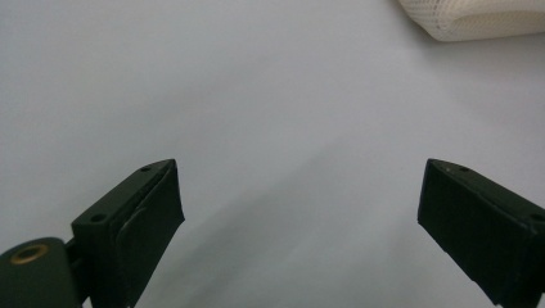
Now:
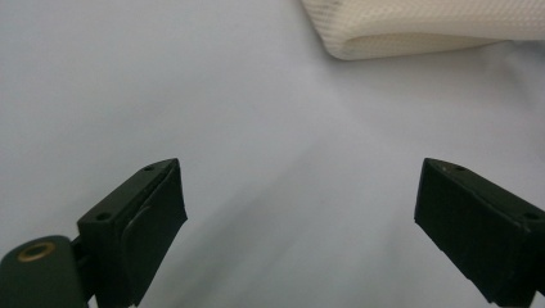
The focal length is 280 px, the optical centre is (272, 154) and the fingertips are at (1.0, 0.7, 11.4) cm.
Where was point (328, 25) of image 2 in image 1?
[437, 3]
